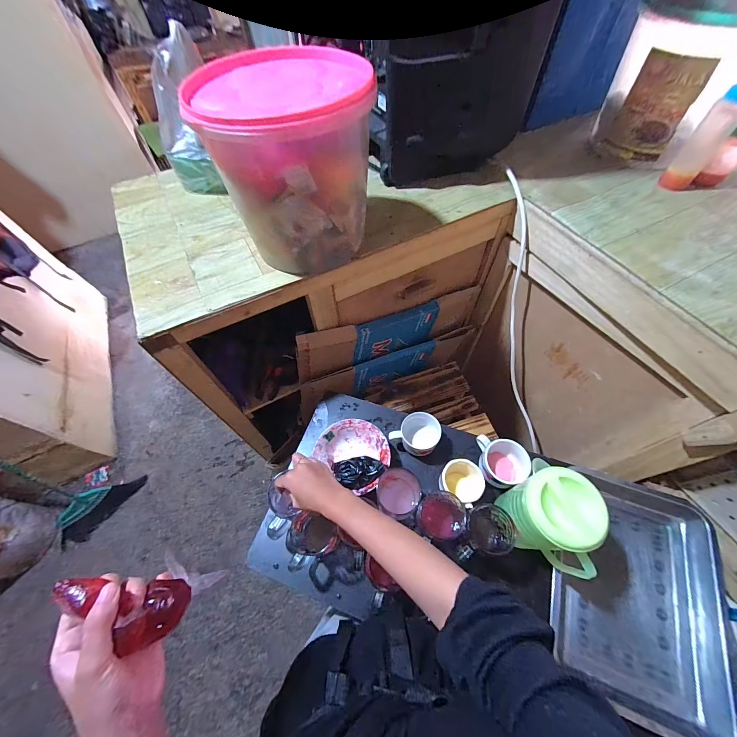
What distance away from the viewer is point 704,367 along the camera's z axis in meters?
0.49

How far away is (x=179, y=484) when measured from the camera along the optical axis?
1373 mm

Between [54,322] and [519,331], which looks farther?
[54,322]

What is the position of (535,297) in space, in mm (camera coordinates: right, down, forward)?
(412, -174, 763)

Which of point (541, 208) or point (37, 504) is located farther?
point (37, 504)

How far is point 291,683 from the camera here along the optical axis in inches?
18.63

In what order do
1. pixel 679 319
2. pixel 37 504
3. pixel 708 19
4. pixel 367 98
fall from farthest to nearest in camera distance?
pixel 37 504
pixel 708 19
pixel 679 319
pixel 367 98

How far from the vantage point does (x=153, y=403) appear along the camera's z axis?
156.6cm

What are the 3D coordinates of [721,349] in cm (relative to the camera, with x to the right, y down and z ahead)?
(53.7, -2.9, 47.2)

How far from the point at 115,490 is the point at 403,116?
167.6cm

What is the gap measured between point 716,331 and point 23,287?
2.10 m

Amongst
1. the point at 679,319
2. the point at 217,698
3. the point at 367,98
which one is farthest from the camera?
the point at 217,698

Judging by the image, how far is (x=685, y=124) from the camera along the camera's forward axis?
642 mm

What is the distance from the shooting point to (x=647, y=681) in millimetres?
506

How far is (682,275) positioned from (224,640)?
1683mm

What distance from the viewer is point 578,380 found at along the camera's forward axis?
755 millimetres

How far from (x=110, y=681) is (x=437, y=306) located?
797 mm

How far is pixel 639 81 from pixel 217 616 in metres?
1.98

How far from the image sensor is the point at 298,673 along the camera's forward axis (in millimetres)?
484

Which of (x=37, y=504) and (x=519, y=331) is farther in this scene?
(x=37, y=504)

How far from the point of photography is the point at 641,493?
61.8cm

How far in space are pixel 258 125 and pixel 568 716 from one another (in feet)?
1.96

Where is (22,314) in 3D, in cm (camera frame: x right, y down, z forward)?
(-141.9, -22.1, 127.1)
